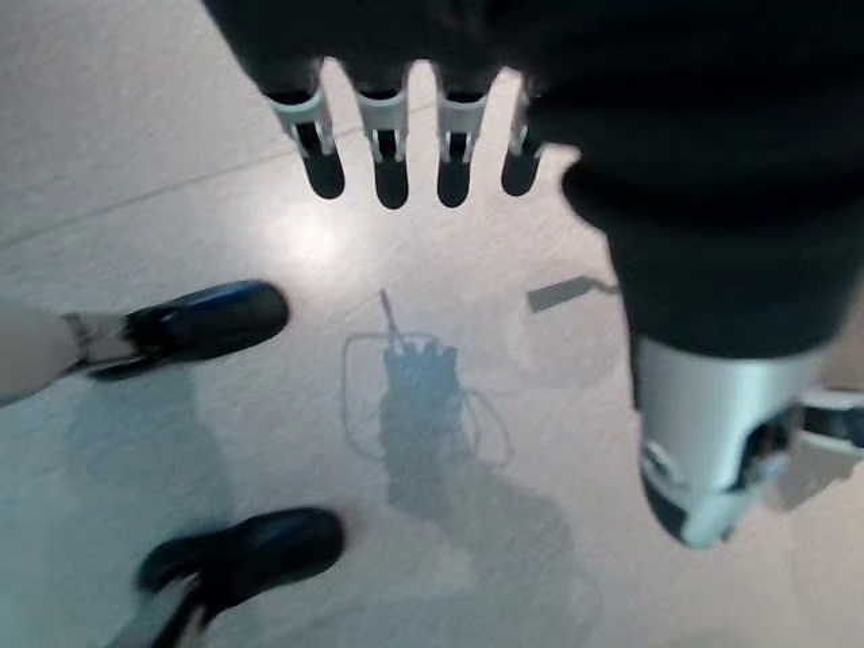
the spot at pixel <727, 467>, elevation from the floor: 36.2 cm
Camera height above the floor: 47.2 cm
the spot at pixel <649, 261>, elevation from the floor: 40.3 cm
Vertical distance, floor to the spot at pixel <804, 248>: 40.7 cm
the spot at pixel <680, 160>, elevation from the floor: 40.5 cm
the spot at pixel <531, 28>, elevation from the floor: 41.8 cm
